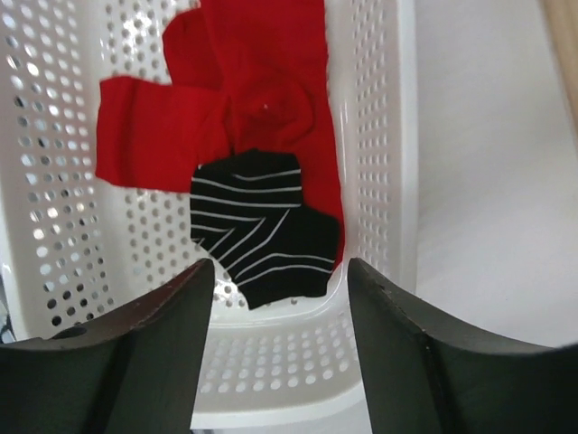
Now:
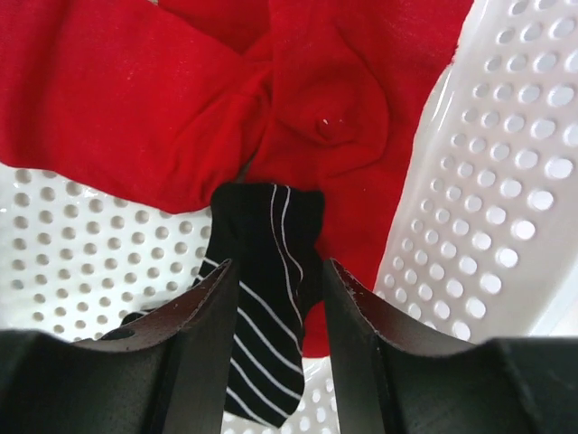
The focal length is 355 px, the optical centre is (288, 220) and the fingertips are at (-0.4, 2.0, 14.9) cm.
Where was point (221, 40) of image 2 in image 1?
[204, 87]
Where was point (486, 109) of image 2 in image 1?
[368, 86]
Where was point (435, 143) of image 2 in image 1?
[350, 117]
